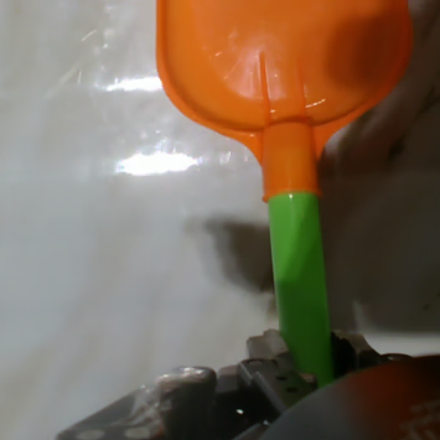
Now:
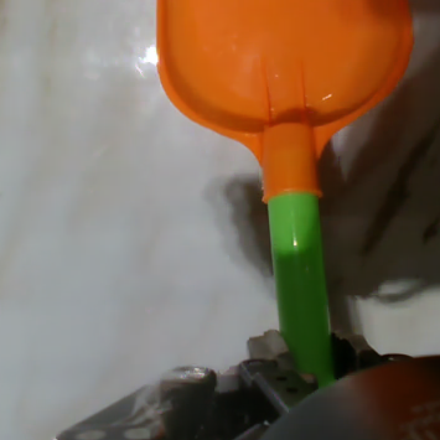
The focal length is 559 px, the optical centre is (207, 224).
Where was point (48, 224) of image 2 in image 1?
[16, 151]
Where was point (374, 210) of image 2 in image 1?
hidden
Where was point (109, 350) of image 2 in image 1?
[79, 283]
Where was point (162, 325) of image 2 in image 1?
[133, 254]
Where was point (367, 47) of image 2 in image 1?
out of view
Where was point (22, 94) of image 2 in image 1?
out of view
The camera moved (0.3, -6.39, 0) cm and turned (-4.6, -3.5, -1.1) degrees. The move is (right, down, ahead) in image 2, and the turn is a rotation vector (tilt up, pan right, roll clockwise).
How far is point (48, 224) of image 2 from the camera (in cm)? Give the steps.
Match in image 1: (16, 151)
Lens distortion: small
Corrected for the turn = (16, 151) rotated by (4.6, 3.5, 1.1) degrees = (53, 103)
Shift in y = 103 - 224 = -121 px
Pixels from centre = 103 - 224 = -121 px
Depth = (focal length * move down - pixels from centre * move ahead) / shift = (559 * (-6.39) - (-121) * 0) / (-121) = (-3572.01 - 0) / (-121) = -3572.01 / (-121) = 29.5 cm
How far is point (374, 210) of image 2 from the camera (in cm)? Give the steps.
Match in image 1: hidden, so can't triangulate
Estimated depth ≈ 27.1 cm
